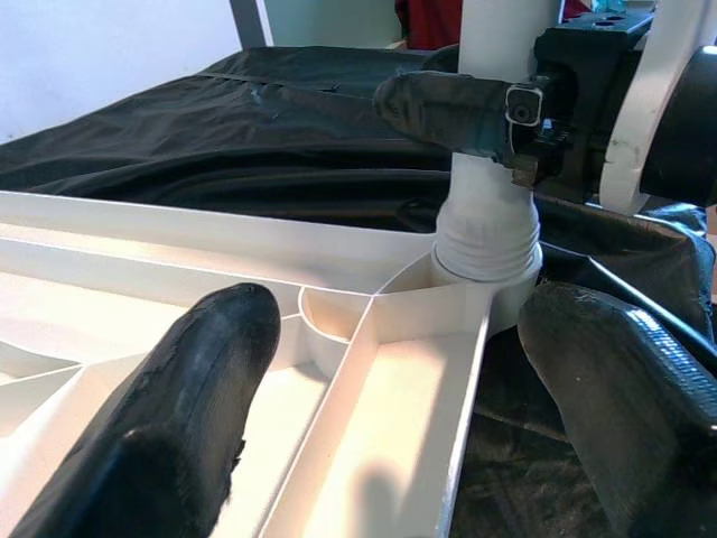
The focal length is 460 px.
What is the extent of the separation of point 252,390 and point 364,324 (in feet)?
0.404

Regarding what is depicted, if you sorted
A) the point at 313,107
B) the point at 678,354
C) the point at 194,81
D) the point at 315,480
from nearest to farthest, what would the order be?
the point at 678,354 < the point at 315,480 < the point at 313,107 < the point at 194,81

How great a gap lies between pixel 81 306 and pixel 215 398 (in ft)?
0.803

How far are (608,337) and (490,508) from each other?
11.8 cm

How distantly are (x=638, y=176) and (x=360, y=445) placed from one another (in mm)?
139

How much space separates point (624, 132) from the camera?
13.6 cm

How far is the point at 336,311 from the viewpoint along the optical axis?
21.8cm

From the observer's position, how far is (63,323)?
0.838ft

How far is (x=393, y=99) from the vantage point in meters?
0.177

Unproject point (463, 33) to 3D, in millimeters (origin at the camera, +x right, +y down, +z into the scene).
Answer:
(40, -94, 177)

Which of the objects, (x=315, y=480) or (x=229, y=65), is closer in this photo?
(x=315, y=480)

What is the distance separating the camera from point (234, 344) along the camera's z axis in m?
0.077

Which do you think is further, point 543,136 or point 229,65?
point 229,65

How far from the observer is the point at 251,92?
1.660ft

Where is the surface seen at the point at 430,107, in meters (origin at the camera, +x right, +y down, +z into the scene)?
(0.025, -0.061, 0.168)

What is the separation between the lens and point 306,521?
16.1 centimetres

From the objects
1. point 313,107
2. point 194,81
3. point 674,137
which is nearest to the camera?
point 674,137

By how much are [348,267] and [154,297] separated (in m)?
0.113

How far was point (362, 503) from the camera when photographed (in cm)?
16.5

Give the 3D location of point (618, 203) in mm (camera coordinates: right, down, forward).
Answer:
(84, -22, 147)

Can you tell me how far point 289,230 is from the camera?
0.258 meters

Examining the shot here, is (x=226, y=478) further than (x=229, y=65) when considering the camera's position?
No
